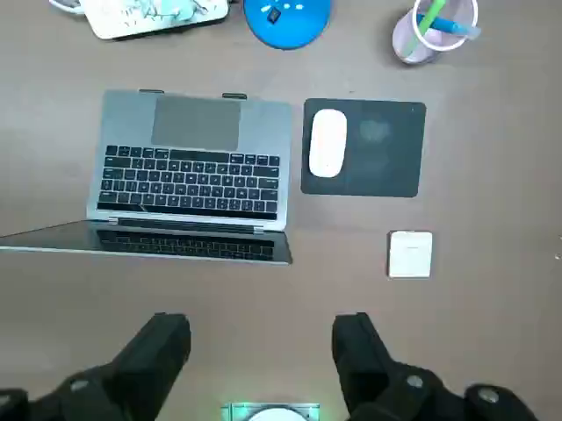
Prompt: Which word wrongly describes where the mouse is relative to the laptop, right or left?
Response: left

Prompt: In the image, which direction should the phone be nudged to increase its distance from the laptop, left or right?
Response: right

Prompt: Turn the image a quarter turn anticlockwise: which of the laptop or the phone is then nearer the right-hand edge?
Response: the phone

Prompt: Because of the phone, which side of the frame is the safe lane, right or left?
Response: left

